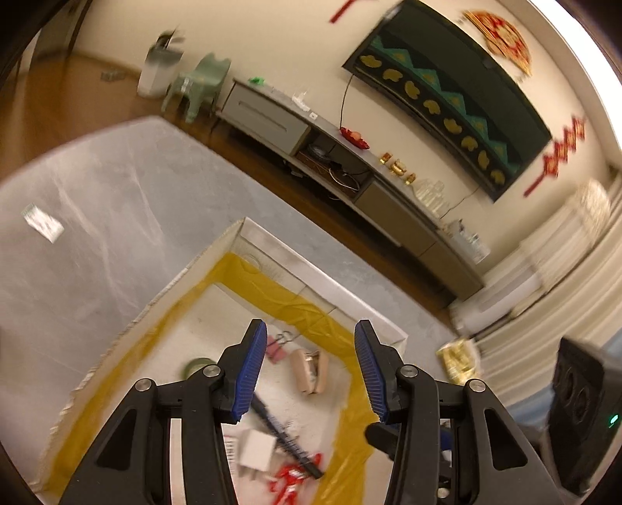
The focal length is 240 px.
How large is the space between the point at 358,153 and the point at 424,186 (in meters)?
0.523

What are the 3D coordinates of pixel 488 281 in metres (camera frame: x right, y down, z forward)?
(1.393, 0.140, 1.495)

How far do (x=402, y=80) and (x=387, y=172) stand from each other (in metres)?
0.644

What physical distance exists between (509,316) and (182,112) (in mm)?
3132

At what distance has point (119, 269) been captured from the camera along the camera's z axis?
0.225 m

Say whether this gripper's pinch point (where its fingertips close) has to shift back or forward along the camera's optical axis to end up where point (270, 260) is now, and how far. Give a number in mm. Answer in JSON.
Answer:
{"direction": "forward", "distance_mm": 108}

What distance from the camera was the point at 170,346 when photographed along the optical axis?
0.214 metres

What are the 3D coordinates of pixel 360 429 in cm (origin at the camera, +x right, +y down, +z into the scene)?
(5.3, 17.6, 20.5)

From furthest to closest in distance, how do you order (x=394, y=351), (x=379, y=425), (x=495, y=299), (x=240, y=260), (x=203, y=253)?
(x=495, y=299), (x=240, y=260), (x=203, y=253), (x=379, y=425), (x=394, y=351)

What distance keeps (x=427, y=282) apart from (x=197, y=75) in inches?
95.09

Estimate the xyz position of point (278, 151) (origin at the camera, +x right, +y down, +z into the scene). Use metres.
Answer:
(-0.208, -0.712, 1.397)

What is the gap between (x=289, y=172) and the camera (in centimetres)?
163.5

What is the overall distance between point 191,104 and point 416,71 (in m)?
1.528

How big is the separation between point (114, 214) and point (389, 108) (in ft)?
5.421

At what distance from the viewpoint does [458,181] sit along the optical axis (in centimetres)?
144.0

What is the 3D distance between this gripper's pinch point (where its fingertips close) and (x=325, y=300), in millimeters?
118

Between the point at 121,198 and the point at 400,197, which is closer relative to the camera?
the point at 121,198

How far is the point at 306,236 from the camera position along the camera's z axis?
473 millimetres

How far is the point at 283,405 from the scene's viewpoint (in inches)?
9.58

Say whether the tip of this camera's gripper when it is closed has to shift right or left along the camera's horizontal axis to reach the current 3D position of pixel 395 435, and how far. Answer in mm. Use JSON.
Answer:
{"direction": "right", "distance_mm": 51}

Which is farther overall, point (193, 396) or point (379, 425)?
point (379, 425)

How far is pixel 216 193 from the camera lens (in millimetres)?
403

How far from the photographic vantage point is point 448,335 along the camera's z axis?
1.845ft

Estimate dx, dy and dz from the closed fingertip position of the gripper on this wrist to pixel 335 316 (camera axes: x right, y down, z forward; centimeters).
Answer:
(2.7, 2.3, 12.6)

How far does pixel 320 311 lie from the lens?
0.259 meters

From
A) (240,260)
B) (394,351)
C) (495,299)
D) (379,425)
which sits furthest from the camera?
(495,299)
